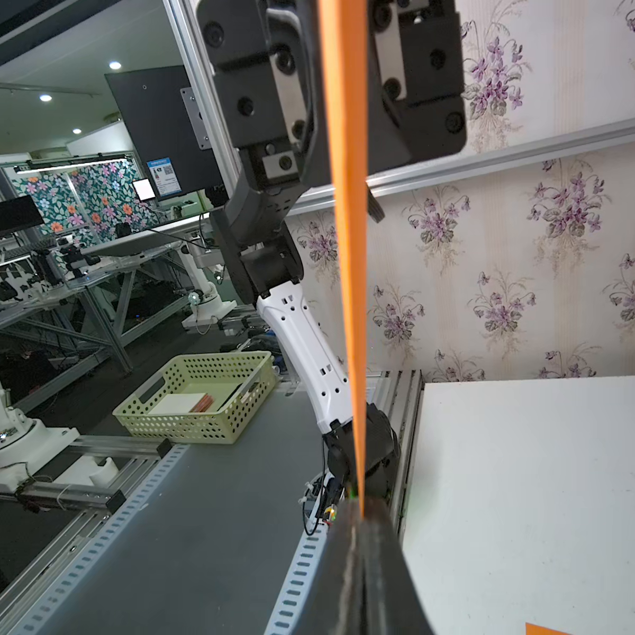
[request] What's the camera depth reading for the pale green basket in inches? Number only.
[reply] 35.6
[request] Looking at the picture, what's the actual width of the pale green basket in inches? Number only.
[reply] 12.7
